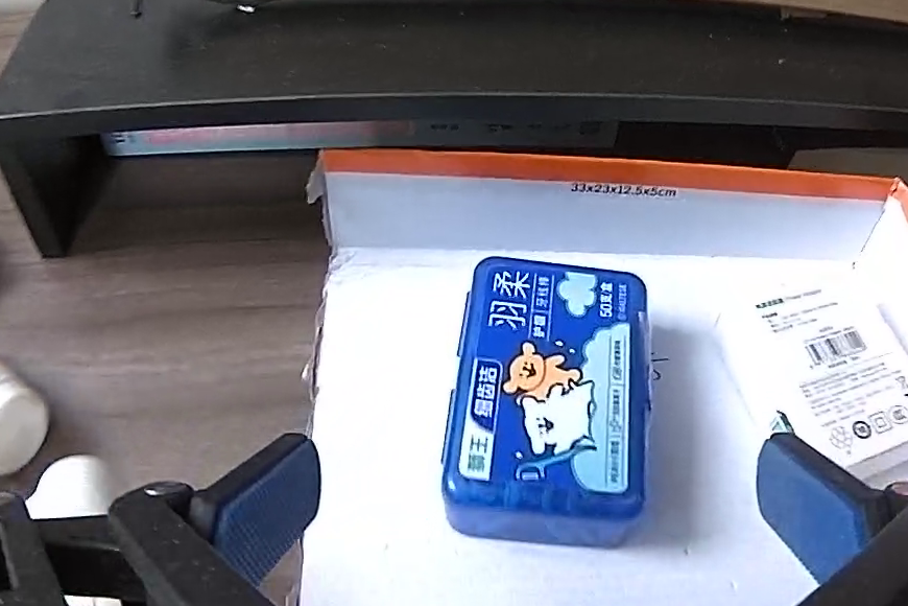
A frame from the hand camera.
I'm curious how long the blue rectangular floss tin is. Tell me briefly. Best guess, 9.0 centimeters.
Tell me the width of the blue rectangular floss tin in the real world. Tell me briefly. I'd estimate 5.8 centimeters.
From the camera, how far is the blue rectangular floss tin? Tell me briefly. Roughly 22.1 centimeters from the viewpoint.
